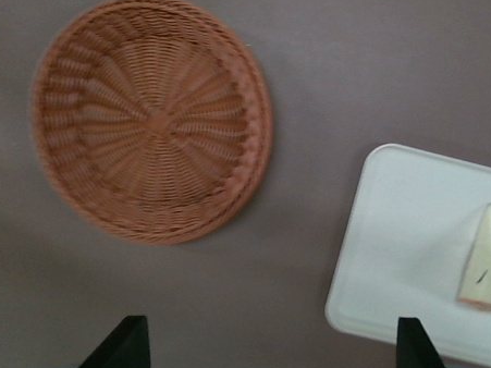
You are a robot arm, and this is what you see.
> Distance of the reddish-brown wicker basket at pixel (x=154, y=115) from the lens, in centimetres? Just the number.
53.6
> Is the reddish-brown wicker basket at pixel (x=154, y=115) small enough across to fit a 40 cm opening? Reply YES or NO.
YES
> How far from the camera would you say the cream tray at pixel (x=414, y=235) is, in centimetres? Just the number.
56.4
